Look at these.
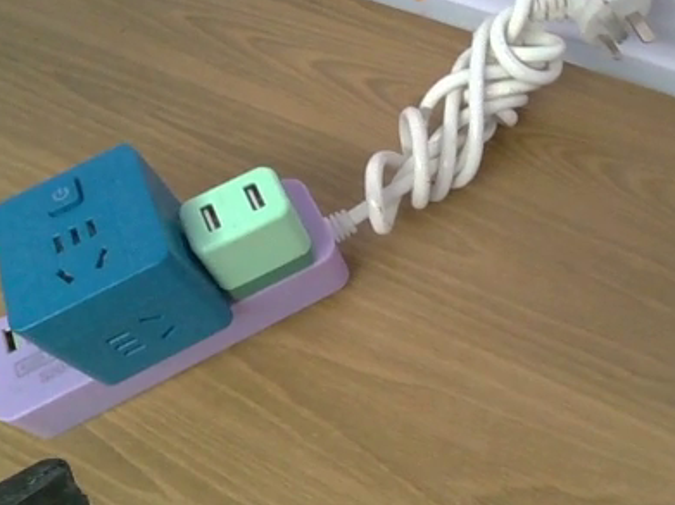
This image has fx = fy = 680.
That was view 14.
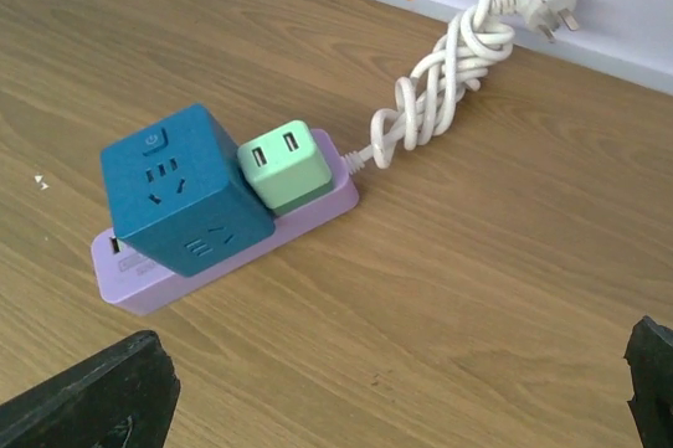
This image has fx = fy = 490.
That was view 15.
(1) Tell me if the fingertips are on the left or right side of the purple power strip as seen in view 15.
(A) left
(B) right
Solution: B
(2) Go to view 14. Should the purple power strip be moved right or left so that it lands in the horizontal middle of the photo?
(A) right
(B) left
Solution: A
